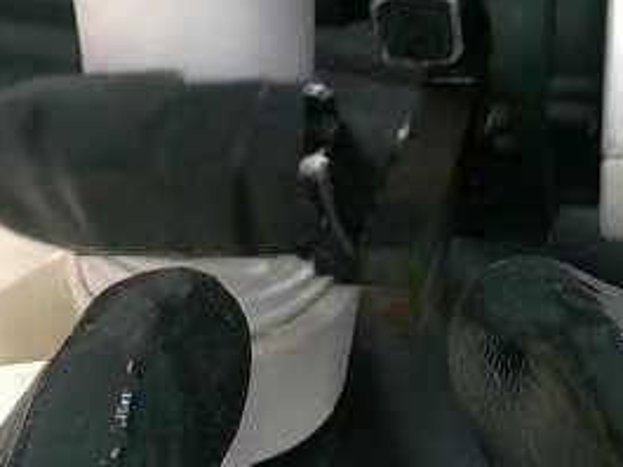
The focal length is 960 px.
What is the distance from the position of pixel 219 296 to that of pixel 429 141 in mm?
38

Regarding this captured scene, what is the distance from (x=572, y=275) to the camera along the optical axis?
0.302 feet

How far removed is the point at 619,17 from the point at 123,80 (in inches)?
2.55

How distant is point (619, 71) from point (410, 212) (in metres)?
0.029

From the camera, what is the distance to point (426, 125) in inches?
4.93

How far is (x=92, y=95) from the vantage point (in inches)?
5.17

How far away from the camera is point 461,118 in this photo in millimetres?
126

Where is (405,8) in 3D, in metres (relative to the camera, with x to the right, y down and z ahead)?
(0.012, -0.029, 0.127)

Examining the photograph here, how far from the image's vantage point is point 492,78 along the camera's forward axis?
0.127 metres

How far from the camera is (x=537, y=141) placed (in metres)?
0.129

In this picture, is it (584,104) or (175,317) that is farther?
(584,104)

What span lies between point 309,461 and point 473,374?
106 mm

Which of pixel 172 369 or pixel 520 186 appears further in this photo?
pixel 520 186

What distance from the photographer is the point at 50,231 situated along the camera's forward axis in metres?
0.137

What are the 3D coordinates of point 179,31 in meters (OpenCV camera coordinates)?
(-0.019, -0.029, 0.139)

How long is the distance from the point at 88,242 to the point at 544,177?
2.52 inches

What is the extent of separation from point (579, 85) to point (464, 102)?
0.048ft

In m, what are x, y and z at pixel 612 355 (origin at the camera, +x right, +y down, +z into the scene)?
(0.022, 0.009, 0.072)

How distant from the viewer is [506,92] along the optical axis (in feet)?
0.418

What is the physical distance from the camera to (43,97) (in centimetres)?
13.4

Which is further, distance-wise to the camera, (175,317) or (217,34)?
(217,34)
